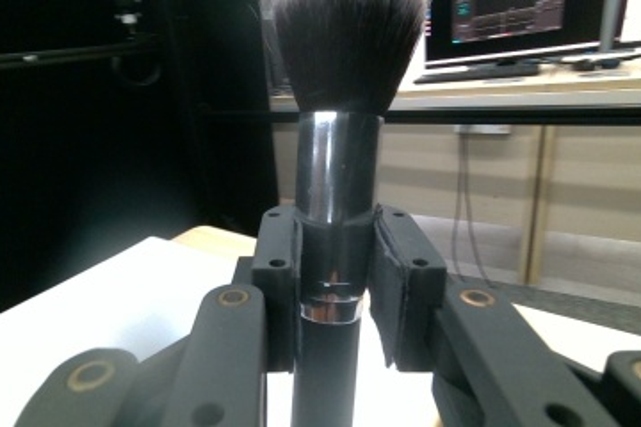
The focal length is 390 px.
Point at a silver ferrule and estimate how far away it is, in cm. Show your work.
Pixel: (339, 136)
Edges: (329, 323), (341, 113)
Apparent span = sqrt((341 - 329)^2 + (323 - 113)^2) = 210 px
Physical span ≈ 4.5 cm
Depth = focal length * physical span / apparent span = 390 * 4.5 / 210 = 8.4 cm
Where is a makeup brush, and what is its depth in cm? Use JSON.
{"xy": [346, 40], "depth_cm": 7.3}
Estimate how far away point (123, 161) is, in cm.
139.4
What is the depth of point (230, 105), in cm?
147.9
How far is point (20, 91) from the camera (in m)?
1.117
